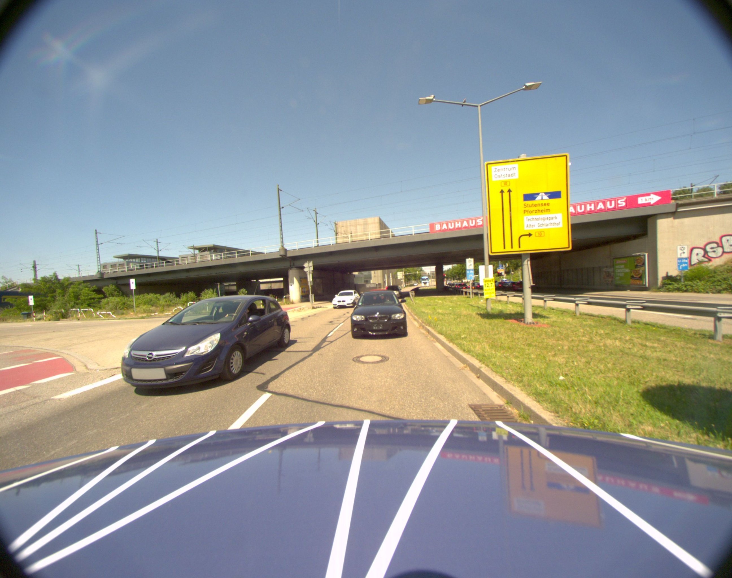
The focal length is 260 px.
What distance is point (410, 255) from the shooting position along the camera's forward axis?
29.1 metres

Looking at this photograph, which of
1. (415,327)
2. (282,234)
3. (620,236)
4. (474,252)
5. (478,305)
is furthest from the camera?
(282,234)

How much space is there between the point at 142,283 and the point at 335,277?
41929 millimetres

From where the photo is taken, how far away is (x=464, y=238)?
2708cm

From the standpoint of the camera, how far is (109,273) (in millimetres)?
50110

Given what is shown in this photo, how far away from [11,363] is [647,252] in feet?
120

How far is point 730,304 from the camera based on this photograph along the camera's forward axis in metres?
13.7

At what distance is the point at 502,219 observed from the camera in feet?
26.9

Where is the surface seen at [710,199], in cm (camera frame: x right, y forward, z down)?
(2523, 1891, -679)

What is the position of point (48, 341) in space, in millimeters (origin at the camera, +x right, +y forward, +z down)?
(-14747, 11872, 2287)

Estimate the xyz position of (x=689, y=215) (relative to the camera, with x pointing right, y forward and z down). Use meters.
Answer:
(24.32, 19.39, -5.74)

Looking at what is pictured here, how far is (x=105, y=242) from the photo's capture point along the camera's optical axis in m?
49.0

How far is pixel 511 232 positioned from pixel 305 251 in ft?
87.9

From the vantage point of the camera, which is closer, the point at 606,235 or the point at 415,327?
the point at 415,327

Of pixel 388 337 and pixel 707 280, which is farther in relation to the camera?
pixel 707 280

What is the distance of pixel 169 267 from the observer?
4161cm

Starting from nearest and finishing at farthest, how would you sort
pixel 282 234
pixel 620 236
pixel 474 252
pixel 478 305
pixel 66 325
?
pixel 478 305 → pixel 66 325 → pixel 620 236 → pixel 474 252 → pixel 282 234

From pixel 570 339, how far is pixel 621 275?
2587 cm

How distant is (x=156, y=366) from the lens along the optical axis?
3708 millimetres

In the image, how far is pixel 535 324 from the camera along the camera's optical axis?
872 cm

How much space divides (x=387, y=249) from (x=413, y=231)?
435 cm

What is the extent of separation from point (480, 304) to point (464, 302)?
2402 mm

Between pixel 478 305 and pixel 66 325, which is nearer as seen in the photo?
pixel 478 305
